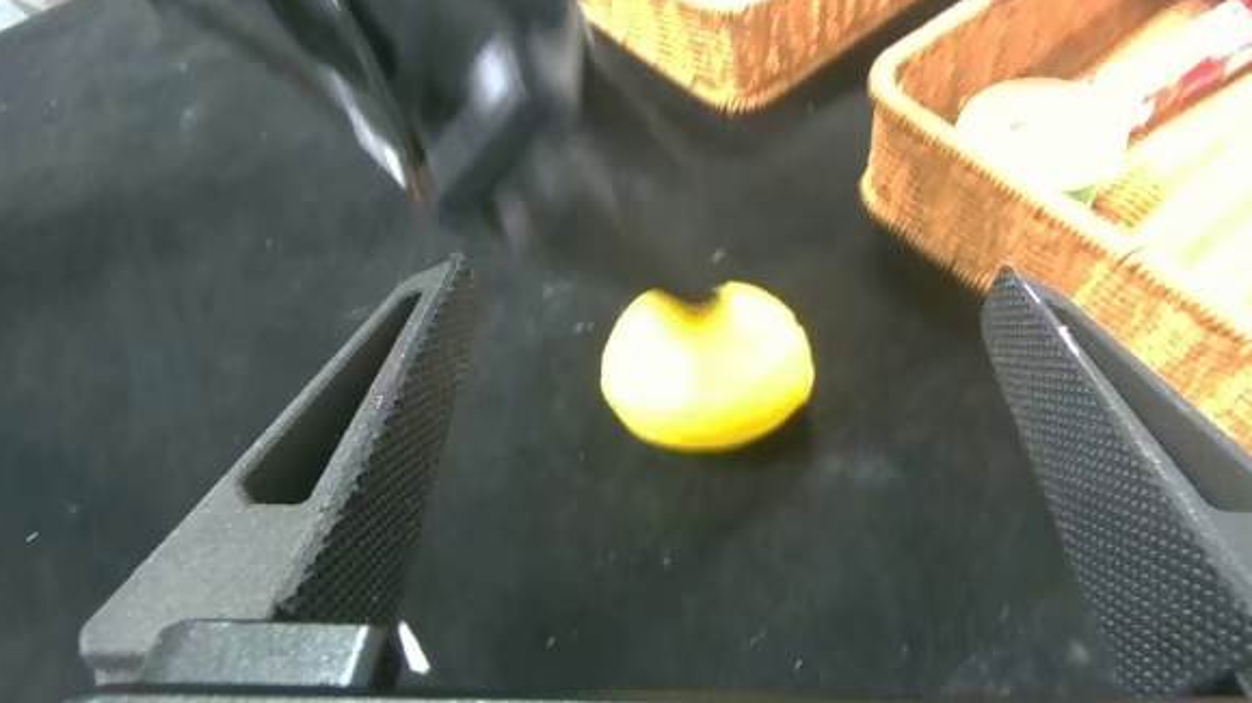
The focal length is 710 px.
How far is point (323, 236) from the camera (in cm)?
39.8
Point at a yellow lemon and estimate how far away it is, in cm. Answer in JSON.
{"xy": [708, 370], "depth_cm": 25.7}
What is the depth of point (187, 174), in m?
0.451
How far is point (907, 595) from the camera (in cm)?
24.7
